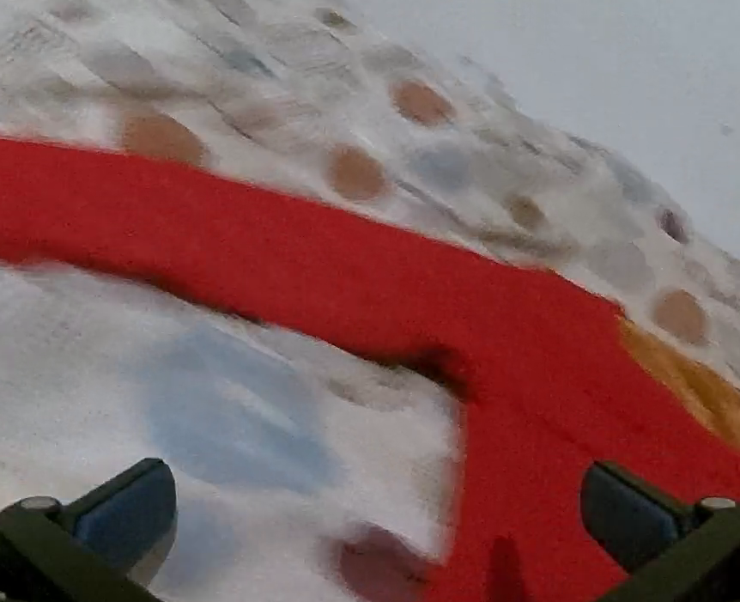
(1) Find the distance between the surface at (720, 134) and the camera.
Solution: approximately 1271 millimeters
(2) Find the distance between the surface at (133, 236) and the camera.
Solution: approximately 271 millimeters
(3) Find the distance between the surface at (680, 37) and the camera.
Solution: approximately 1233 millimeters
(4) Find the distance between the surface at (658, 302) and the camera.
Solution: approximately 506 millimeters
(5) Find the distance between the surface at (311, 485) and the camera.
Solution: approximately 202 millimeters
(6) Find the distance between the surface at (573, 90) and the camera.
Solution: approximately 1336 millimeters
